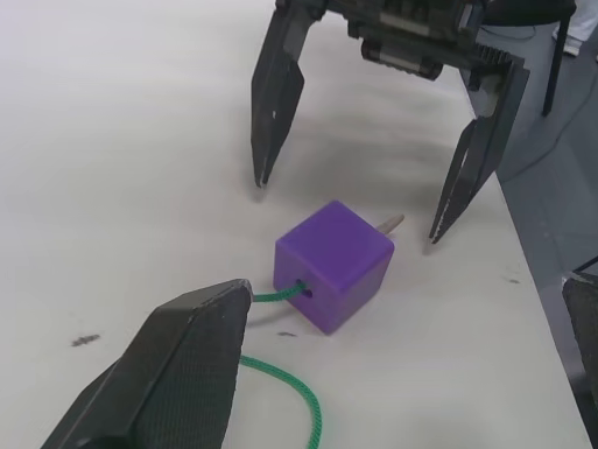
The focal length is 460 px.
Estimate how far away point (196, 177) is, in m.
0.19
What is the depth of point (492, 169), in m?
0.18
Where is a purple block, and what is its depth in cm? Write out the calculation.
Location: (333, 251)
Edges: (291, 301), (369, 224)
Size in pixels = √((369 - 291)² + (301 - 224)²) = 110 px
Physical size ≈ 3.8 cm
Distance from the camera = focal length × physical size / size in pixels = 460 × 3.8 / 110 = 15.9 cm
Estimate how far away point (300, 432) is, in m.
0.14
